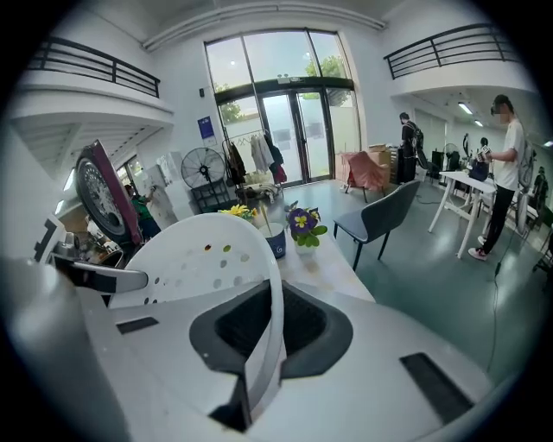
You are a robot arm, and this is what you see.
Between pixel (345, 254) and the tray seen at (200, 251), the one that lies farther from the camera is pixel (345, 254).
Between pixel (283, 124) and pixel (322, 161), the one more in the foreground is pixel (283, 124).
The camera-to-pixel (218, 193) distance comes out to 301 cm.
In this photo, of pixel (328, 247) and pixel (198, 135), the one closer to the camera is pixel (328, 247).
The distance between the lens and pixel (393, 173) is 234 cm.
